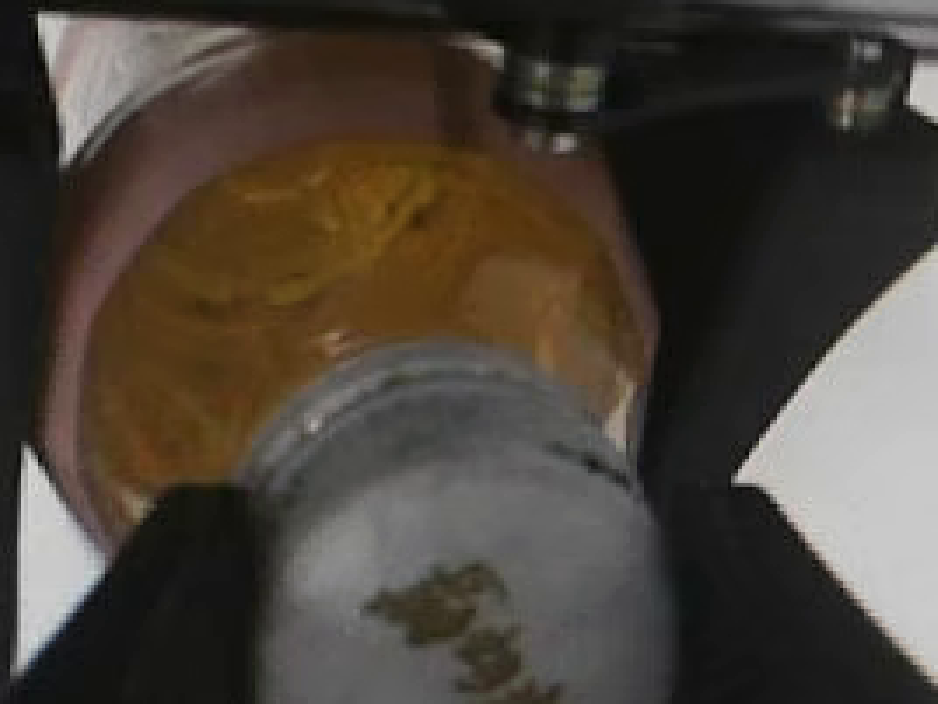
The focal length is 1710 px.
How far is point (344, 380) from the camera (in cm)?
12.1
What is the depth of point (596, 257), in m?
0.154
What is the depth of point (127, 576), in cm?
10.3
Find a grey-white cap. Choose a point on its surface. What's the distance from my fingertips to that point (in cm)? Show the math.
Where the fingertips would meet: at (468, 624), depth ~ 12.1 cm
Grey-white cap: at (463, 600), depth ~ 10.8 cm
Forward = object depth - fingertip depth = 10.8 - 12.1 = -1.3 cm
Right of the fingertips ~ 0.0 cm
Down from the fingertips ~ -0.4 cm
Total distance = sqrt(forward**2 + right**2 + down**2) = sqrt((-1.3)**2 + 0.0**2 + (-0.4)**2) = 1.4 cm
